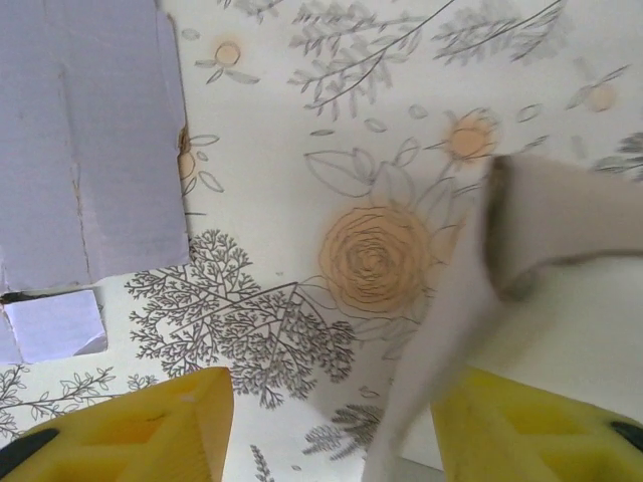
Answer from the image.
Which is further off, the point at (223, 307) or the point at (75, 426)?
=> the point at (223, 307)
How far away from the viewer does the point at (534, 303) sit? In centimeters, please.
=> 14cm
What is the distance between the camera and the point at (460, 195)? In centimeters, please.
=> 14cm
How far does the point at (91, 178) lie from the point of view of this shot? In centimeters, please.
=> 13cm
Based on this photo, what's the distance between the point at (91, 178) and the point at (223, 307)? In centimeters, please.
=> 6cm
